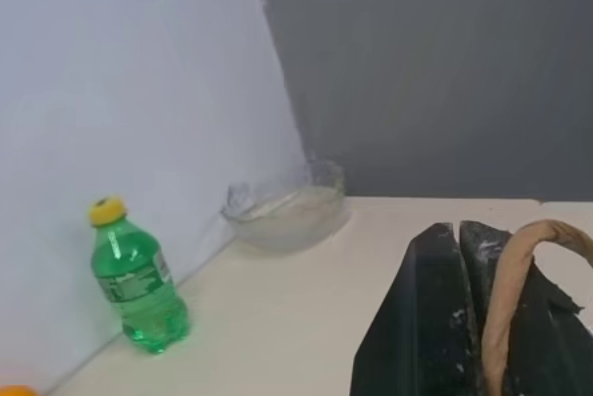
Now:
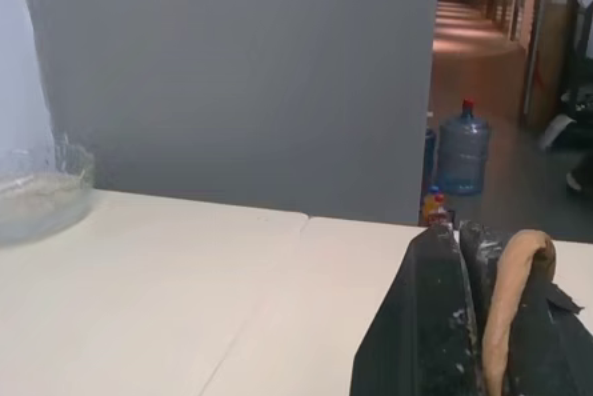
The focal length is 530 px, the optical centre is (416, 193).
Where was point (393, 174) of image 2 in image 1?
out of view
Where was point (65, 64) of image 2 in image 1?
[308, 91]
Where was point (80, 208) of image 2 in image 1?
[342, 216]
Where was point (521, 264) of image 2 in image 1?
on the gripper
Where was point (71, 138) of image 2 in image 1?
[319, 154]
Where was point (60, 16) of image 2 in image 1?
[299, 51]
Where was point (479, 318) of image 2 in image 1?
on the gripper
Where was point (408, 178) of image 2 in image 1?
out of view
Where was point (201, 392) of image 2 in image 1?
hidden
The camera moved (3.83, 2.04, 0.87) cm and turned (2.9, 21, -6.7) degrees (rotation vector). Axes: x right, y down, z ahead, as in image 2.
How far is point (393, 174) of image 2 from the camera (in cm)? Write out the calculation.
Match in image 1: out of view, so can't triangulate
Depth ≈ 90.1 cm
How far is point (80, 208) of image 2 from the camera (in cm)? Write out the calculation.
Match in image 1: (342, 216)
Lens distortion: small
Corrected for the turn = (342, 216) rotated by (-2.9, -21, 6.7) degrees = (118, 226)
Shift in x = 118 − 80 = 38 px
Pixels from centre = 118 − 416 = -298 px
Depth = (focal length × move right − pixels from centre × move ahead) / shift = (530 × 3.83 − (-298) × 0.87) / 38 = (2029.9 − (-259.26)) / 38 = 2289.16 / 38 = 60.2 cm
